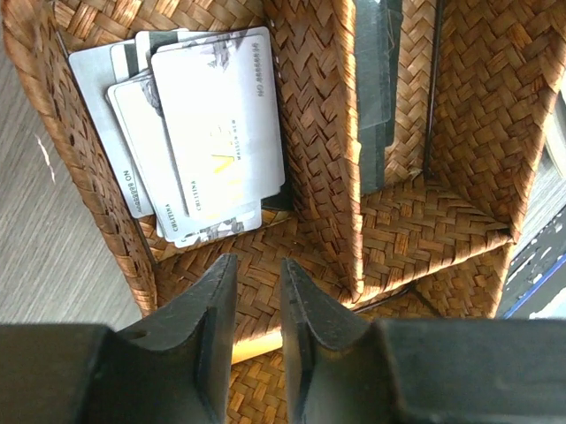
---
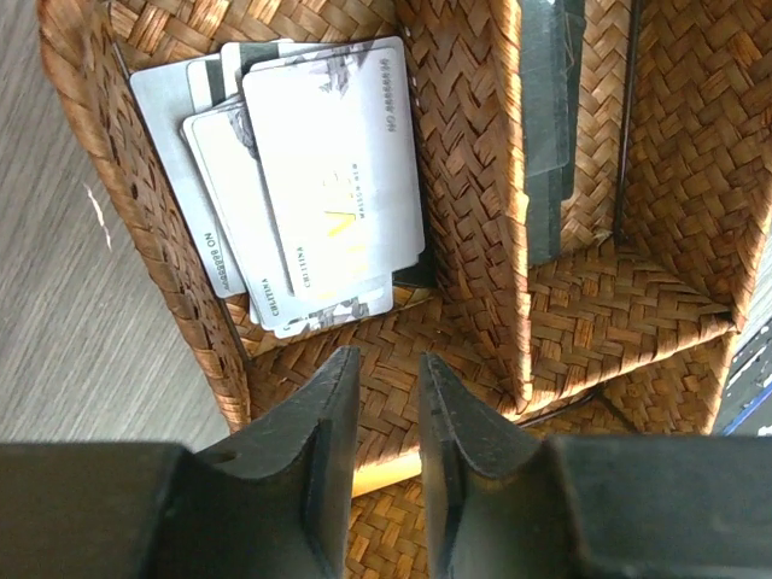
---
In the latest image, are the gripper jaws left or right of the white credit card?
Right.
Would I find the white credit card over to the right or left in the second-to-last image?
Left.
